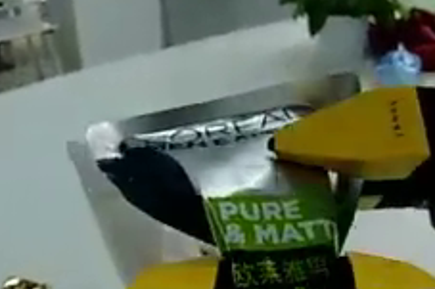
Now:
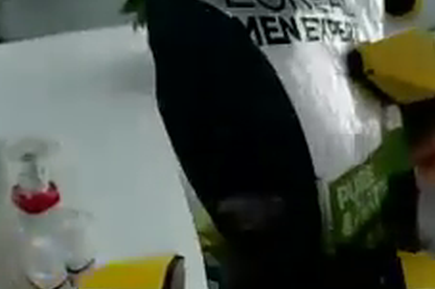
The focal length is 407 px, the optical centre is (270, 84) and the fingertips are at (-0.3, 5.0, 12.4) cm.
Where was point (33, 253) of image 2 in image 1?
[168, 237]
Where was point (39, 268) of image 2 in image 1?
[173, 251]
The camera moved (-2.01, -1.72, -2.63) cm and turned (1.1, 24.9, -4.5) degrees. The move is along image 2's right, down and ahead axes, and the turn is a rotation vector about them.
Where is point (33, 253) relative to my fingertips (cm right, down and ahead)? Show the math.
In image 1: (168, 237)
Lens distortion: too large to triangulate
Estimated depth ≈ 23.7 cm
Right of the camera ≈ -17.0 cm
Down from the camera ≈ 12.1 cm
From the fingertips = (right, down, depth) - fingertips = (-17.0, 12.1, 23.7) - (-0.3, 5.0, 12.4) = (-16.7, 7.1, 11.3) cm
Between the fingers? no
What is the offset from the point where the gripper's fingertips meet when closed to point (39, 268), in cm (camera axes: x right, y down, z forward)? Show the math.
In image 1: (173, 251)
Lens distortion: too large to triangulate
Estimated depth ≈ 23.9 cm
Right of the camera ≈ -16.8 cm
Down from the camera ≈ 13.4 cm
From the fingertips = (right, down, depth) - fingertips = (-16.8, 13.4, 23.9) - (-0.3, 5.0, 12.4) = (-16.5, 8.4, 11.5) cm
Between the fingers? no
